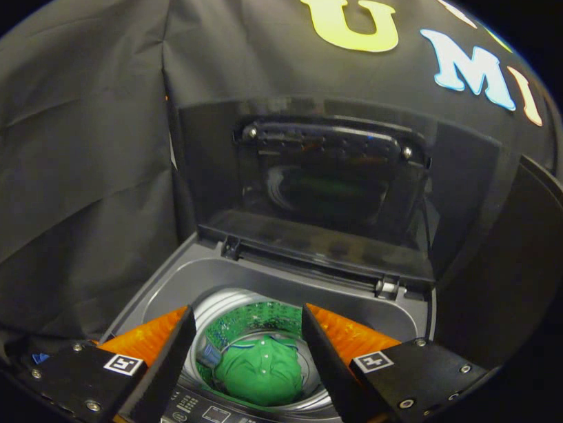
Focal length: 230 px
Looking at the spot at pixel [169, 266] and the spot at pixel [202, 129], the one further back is the spot at pixel [169, 266].
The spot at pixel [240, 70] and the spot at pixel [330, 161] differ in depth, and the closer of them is the spot at pixel [330, 161].
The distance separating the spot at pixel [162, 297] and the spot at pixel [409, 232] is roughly 30cm.
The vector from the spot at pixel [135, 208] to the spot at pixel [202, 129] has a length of 51cm.
